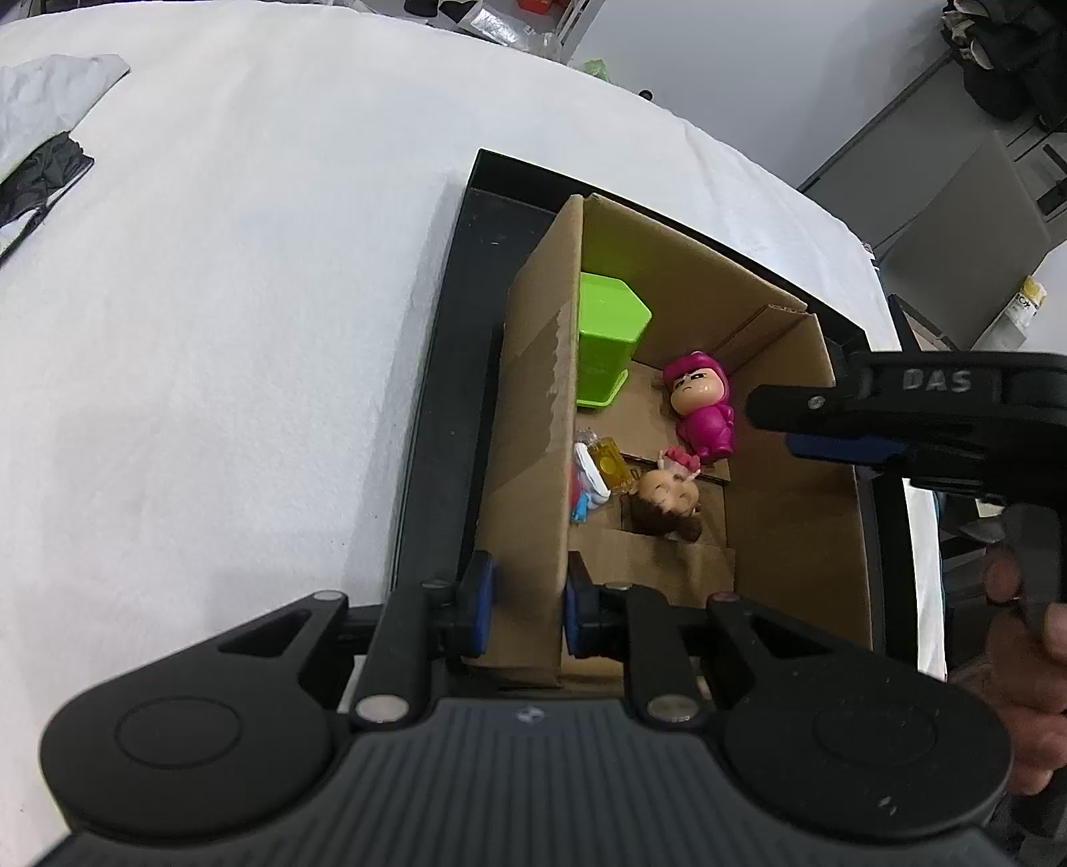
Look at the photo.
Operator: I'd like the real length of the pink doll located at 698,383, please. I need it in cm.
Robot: Approximately 6.1 cm
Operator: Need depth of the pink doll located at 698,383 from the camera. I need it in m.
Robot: Approximately 0.256 m
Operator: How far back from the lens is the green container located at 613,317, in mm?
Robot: Approximately 217 mm
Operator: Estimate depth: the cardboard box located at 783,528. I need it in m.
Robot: Approximately 0.225 m
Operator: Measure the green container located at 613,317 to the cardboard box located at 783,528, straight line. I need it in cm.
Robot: Approximately 13.4 cm
